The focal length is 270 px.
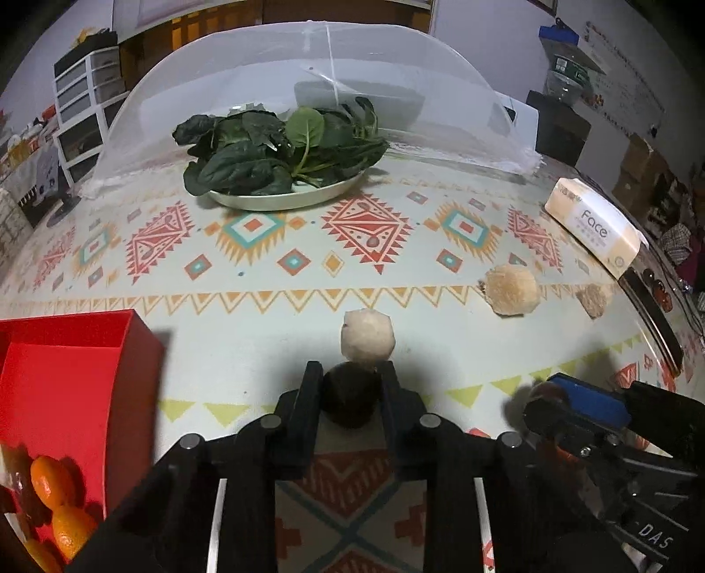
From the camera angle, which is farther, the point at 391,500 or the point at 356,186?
the point at 356,186

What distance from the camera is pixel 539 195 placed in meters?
0.313

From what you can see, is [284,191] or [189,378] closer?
[189,378]

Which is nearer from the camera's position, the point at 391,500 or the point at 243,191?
the point at 391,500

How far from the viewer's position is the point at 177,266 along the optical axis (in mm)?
170

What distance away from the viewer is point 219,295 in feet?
0.517

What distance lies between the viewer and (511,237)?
0.226 metres

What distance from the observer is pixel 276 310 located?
154 millimetres

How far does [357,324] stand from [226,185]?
142 millimetres

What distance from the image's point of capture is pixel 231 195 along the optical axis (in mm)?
191

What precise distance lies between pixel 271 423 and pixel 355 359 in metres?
0.060

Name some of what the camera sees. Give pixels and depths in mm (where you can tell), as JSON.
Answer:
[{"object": "red box", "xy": [65, 387]}, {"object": "raised mesh food cover", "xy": [307, 65]}, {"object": "tissue pack", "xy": [594, 225]}, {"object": "dark round fruit", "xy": [351, 399], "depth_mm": 105}]

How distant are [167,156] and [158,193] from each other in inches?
3.71

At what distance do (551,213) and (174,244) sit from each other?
16.43 inches

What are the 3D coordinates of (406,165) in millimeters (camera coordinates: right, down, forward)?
(69, -163, 299)

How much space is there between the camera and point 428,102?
29.8 cm

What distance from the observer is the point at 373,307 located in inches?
6.33

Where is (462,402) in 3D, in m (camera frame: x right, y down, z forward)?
(0.059, 0.055, 0.126)
